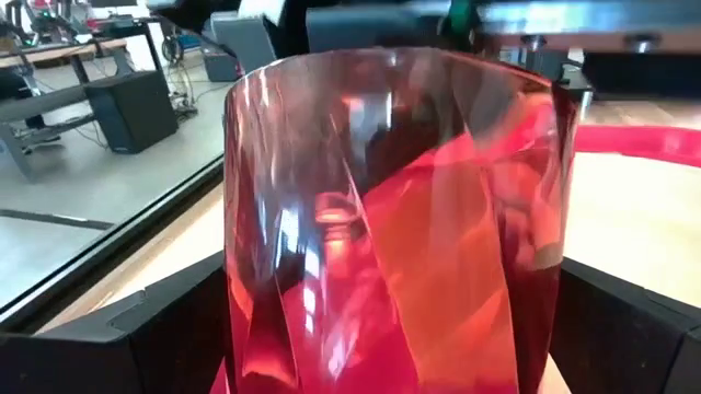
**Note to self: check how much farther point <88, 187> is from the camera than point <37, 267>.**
0.77 metres

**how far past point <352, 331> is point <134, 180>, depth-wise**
2.55 metres

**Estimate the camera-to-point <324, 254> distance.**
0.07 metres

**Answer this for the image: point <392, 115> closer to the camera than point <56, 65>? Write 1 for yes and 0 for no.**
1

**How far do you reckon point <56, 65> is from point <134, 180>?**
1.51 metres

